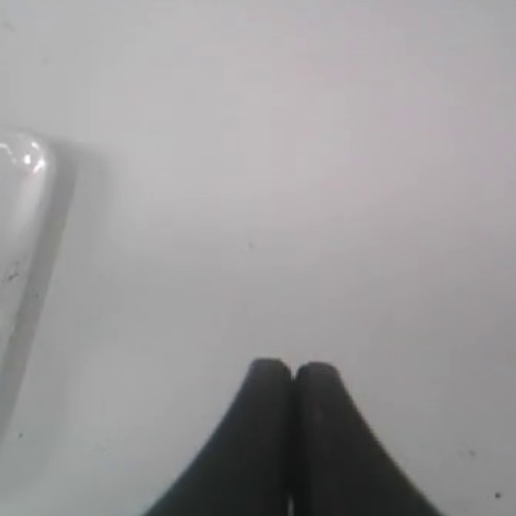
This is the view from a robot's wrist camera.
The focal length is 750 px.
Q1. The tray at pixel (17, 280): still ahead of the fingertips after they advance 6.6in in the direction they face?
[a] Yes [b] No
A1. [a]

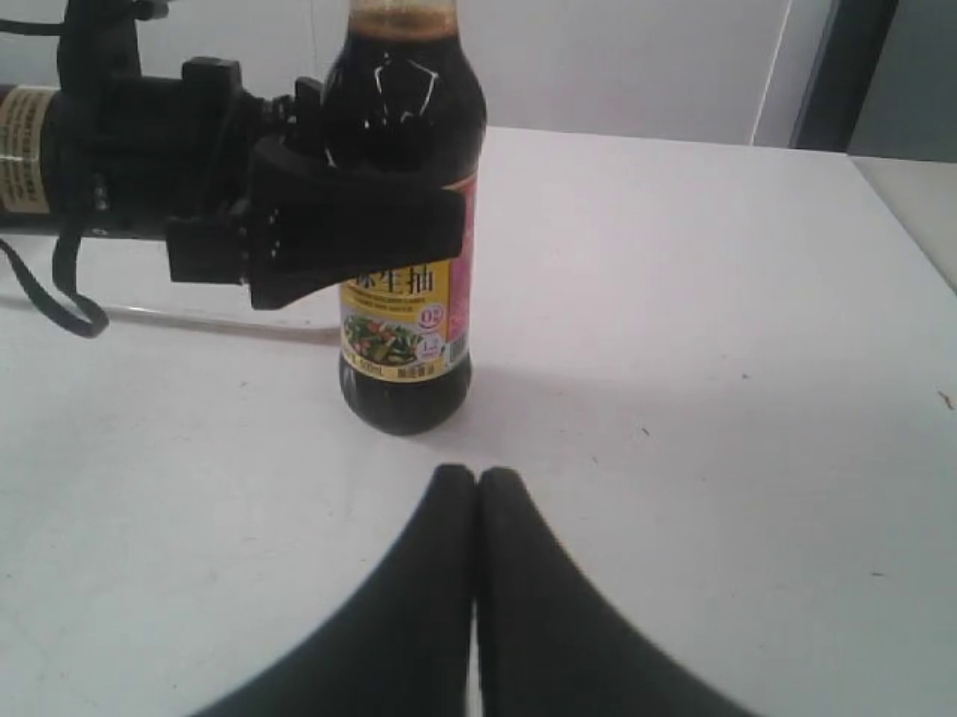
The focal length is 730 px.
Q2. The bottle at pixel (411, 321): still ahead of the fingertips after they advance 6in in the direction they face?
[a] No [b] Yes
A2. [b]

